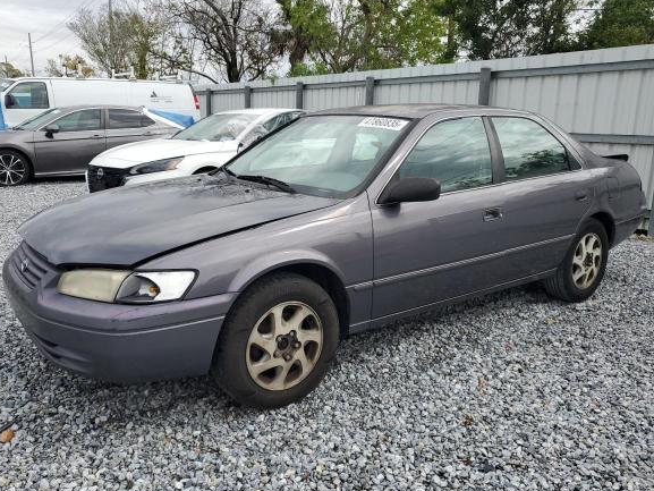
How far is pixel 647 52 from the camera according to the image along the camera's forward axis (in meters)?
7.17

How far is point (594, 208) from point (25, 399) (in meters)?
4.09

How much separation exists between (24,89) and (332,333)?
12447 mm

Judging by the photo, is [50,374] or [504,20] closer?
[50,374]

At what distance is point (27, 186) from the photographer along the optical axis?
10.7 metres

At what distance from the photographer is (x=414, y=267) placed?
3.37m

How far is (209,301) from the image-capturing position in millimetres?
2582

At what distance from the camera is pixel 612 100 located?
7587mm

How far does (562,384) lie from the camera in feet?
11.1

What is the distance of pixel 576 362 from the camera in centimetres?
368

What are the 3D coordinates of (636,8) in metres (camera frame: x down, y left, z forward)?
(-11.22, -14.66, 27.71)

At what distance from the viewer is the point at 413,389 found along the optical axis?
128 inches

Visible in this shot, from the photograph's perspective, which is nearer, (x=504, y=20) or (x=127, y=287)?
(x=127, y=287)

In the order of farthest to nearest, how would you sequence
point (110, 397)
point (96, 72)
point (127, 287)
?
point (96, 72), point (110, 397), point (127, 287)

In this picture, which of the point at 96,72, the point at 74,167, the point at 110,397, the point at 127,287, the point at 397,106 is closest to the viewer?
the point at 127,287

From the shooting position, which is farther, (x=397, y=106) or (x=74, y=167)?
(x=74, y=167)

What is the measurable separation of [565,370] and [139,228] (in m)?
2.61

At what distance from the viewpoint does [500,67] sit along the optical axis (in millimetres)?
8779

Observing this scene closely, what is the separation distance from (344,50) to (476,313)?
2480cm

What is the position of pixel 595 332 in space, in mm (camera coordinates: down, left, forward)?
(625, -1924, 4168)

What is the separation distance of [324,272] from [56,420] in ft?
4.94

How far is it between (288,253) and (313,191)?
2.07 ft

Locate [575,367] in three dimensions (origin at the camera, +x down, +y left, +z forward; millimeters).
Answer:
(756, -1533, 3593)
